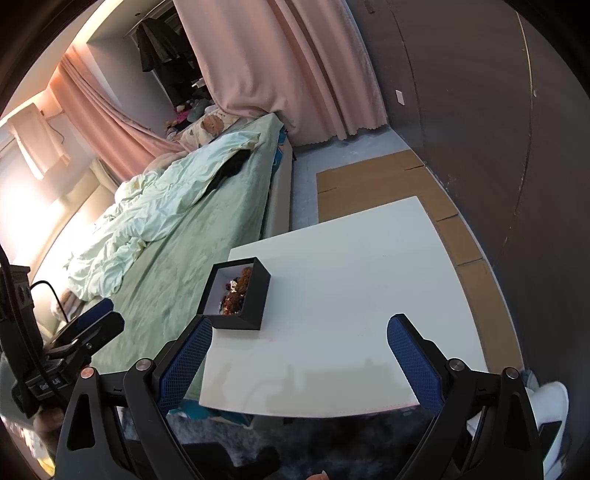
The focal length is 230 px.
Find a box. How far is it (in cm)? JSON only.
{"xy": [249, 319], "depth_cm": 34.4}
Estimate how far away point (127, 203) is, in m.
1.191
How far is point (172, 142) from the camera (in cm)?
163.3
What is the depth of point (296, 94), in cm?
131.6
